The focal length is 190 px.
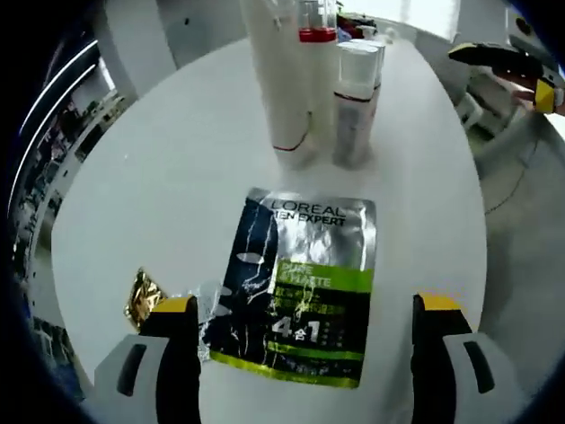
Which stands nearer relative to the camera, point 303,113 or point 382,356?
point 382,356

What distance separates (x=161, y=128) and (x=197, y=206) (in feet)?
0.890

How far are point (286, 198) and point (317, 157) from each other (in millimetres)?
61

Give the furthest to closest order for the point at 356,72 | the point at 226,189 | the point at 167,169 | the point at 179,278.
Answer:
the point at 167,169
the point at 226,189
the point at 179,278
the point at 356,72

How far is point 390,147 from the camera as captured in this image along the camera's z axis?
192 mm

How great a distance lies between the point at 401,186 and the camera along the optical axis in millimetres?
165

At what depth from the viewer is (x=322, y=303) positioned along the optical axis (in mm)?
124

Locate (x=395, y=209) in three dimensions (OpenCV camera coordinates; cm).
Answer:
(10.4, -0.3, 15.4)

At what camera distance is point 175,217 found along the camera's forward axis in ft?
0.617

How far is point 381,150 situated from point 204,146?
0.229m

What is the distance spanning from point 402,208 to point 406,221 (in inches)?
0.52

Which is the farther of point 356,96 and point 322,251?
point 322,251

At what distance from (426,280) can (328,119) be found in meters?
0.183

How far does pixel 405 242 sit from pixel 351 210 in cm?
5.7

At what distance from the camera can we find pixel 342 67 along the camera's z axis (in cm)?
10.0

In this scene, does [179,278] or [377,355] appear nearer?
[377,355]

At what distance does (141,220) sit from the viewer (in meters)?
0.197

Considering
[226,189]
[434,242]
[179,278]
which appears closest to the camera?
[434,242]

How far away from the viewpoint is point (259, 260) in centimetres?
14.8

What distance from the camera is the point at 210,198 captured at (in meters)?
0.192

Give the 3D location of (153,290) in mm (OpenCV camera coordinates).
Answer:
(-135, 78, 150)

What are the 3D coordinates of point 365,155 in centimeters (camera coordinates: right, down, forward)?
(9.0, -6.3, 19.0)

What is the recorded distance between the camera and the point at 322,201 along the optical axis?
16.8 cm
